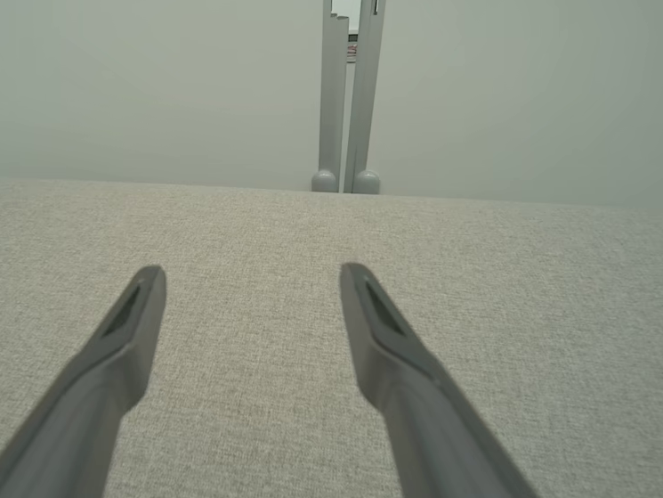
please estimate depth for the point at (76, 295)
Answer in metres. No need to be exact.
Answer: 0.27 meters
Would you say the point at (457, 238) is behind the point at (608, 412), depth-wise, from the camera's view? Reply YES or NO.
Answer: YES
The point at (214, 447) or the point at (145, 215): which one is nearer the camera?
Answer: the point at (214, 447)
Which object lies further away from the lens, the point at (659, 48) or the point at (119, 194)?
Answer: the point at (659, 48)
